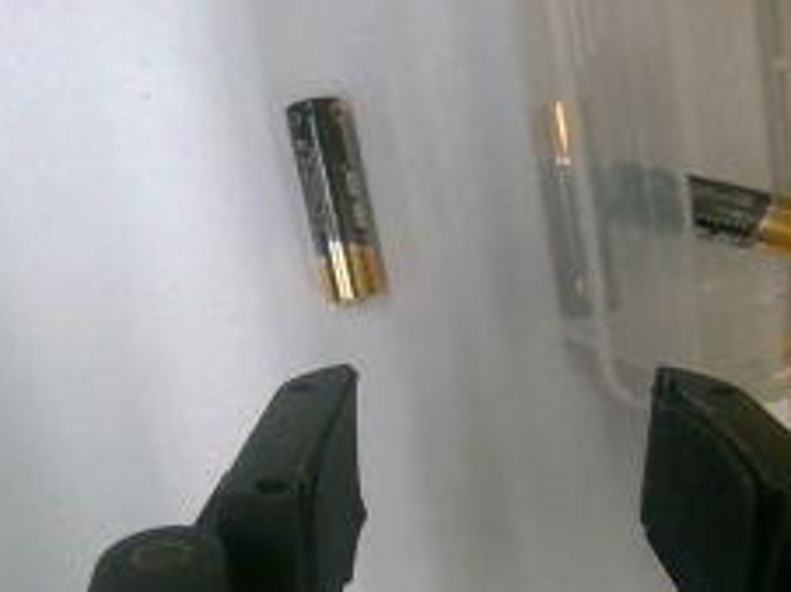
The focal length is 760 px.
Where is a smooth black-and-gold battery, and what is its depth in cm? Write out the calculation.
Pixel: (323, 138)
Endpoints: (315, 101), (358, 299)
Size in the image = √((358 - 315)² + (299 - 101)²) = 203 px
Real size ≈ 4.8 cm
Depth = focal length · real size / size in the image = 760 · 4.8 / 203 = 18.0 cm
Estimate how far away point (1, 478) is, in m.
0.197
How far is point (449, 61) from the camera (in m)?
0.197
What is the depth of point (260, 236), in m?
0.197
